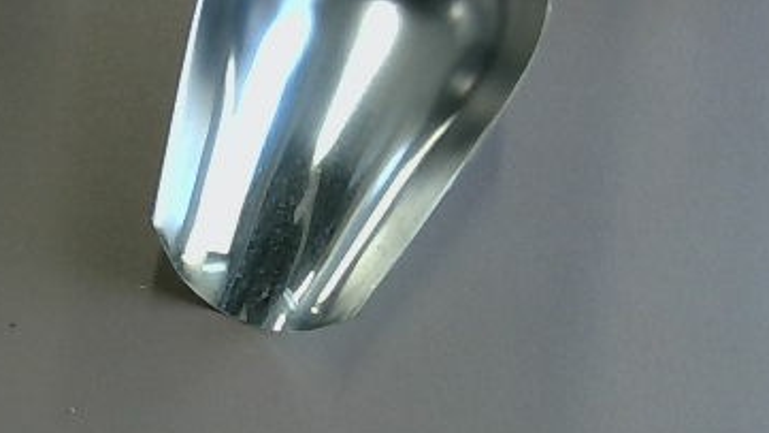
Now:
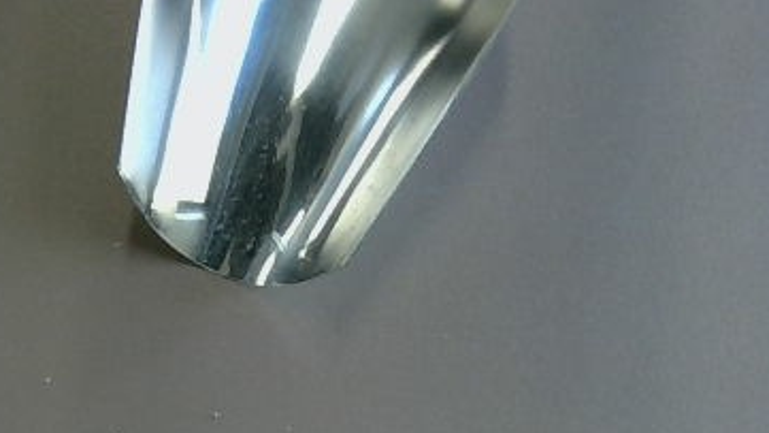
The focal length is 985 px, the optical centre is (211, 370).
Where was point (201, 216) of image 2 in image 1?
[224, 266]
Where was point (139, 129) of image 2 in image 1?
[173, 184]
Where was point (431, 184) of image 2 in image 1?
[431, 246]
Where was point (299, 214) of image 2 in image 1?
[313, 268]
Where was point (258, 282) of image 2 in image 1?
[274, 328]
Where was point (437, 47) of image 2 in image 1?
[445, 125]
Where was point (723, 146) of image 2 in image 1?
[691, 224]
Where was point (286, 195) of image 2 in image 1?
[301, 250]
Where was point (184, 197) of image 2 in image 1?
[212, 248]
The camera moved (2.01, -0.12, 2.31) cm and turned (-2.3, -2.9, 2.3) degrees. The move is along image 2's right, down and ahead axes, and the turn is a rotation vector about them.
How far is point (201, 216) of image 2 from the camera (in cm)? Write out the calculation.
Same point in image 1: (224, 266)
Lens distortion: small
Corrected for the turn = (224, 266) rotated by (2.3, 2.9, -2.3) degrees = (269, 224)
Shift in x = 269 - 201 = 68 px
Pixels from centre = 269 - 211 = 58 px
Depth = (focal length × move right - pixels from centre × move ahead) / shift = (985 × 2.01 - 58 × 2.31) / 68 = (1979.85 - 133.98) / 68 = 1845.87 / 68 = 27.1 cm
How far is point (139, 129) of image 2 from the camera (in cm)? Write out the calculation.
Same point in image 1: (173, 184)
Lens distortion: small
Corrected for the turn = (173, 184) rotated by (2.3, 2.9, -2.3) degrees = (214, 144)
Shift in x = 214 - 139 = 75 px
Pixels from centre = 214 - 211 = 3 px
Depth = (focal length × move right - pixels from centre × move ahead) / shift = (985 × 2.01 - 3 × 2.31) / 75 = (1979.85 - 6.93) / 75 = 1972.92 / 75 = 26.3 cm
